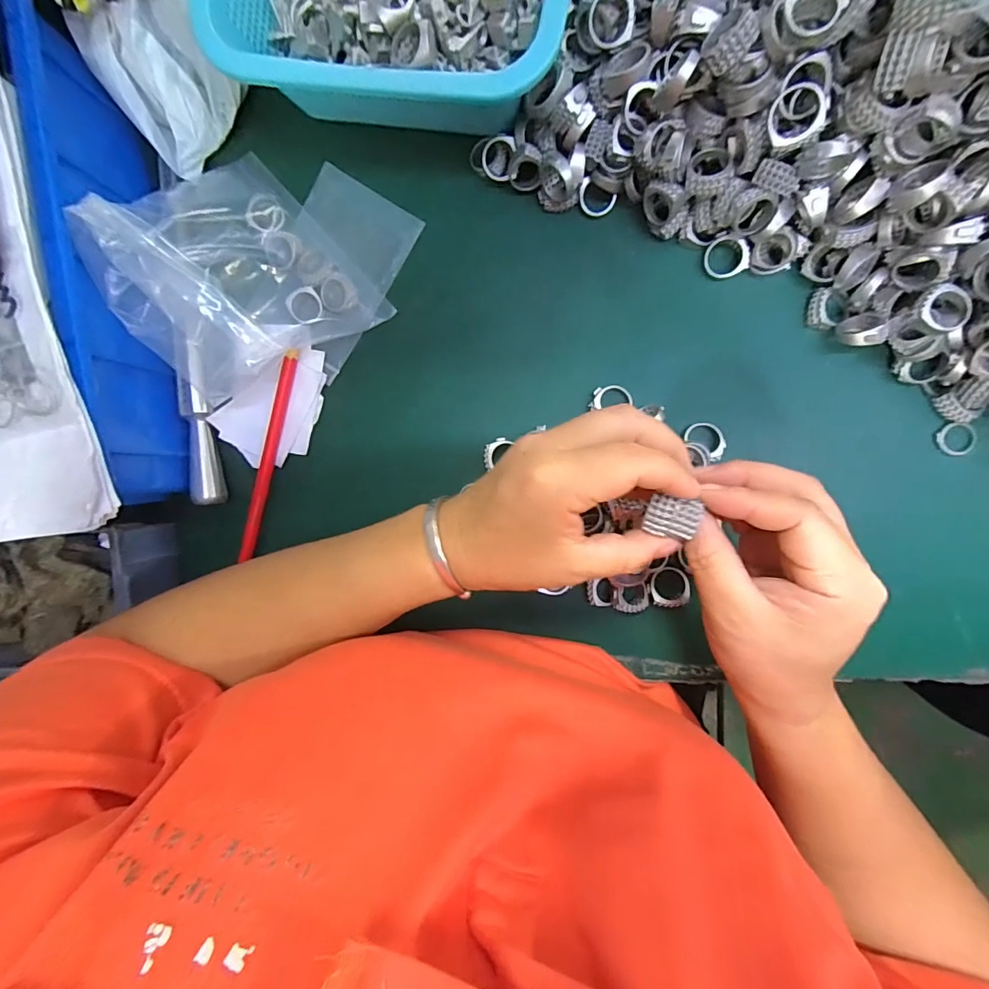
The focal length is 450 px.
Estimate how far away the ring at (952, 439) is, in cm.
26.5
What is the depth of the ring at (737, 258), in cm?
27.0
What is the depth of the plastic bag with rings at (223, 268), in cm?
27.3
